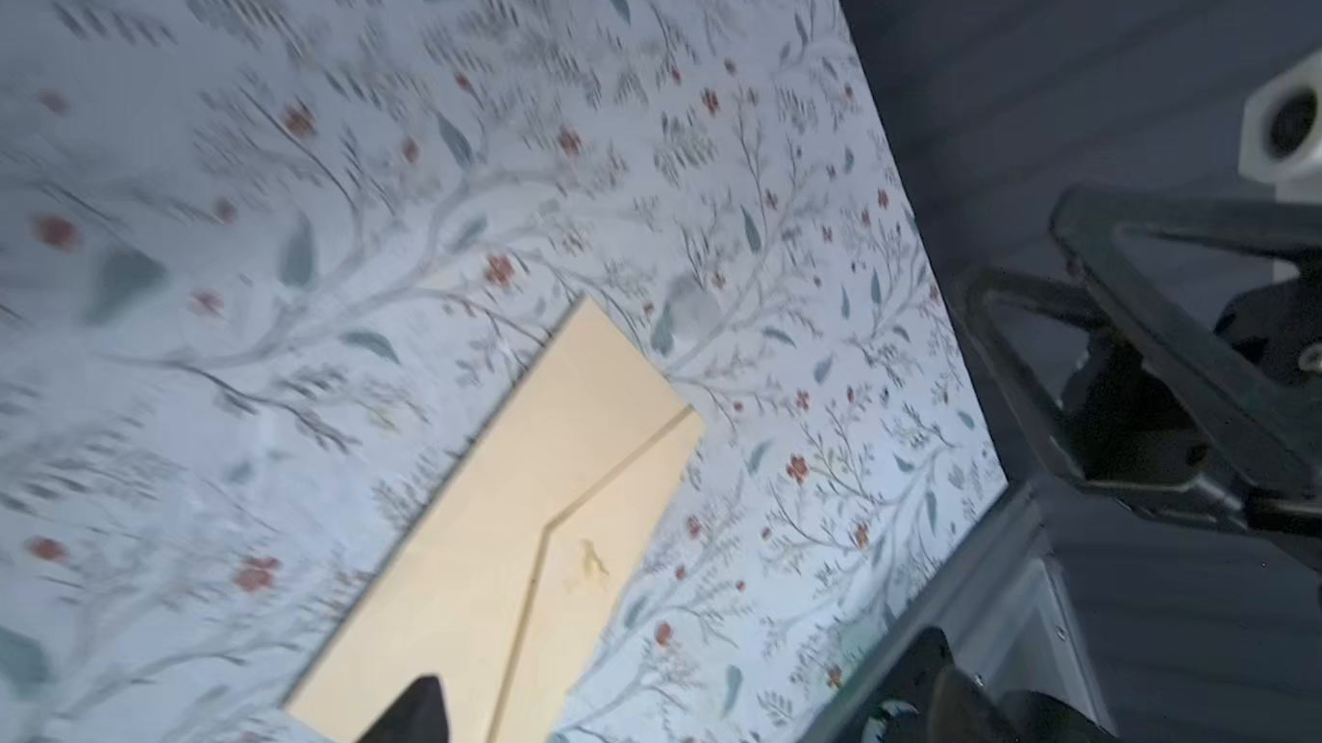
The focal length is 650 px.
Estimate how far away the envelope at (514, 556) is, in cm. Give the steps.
Physical span: about 10.7 cm
Opposite edges: (431, 501), (607, 618)
Span in pixels = sqrt((607 - 431)^2 + (618 - 501)^2) = 211 px
Distance = focal length * physical span / span in pixels = 650 * 10.7 / 211 = 33.0 cm
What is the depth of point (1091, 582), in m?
0.624
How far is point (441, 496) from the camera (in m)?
0.300
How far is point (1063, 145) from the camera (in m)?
0.533
